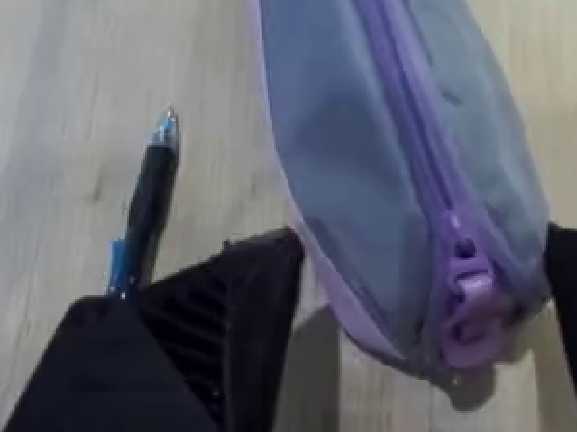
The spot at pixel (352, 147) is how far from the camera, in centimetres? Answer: 20.9
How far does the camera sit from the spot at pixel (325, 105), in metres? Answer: 0.214
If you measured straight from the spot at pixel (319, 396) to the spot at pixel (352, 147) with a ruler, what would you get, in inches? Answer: 4.0
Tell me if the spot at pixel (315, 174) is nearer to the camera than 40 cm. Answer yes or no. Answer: yes
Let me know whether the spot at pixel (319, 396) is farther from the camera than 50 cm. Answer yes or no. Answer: no
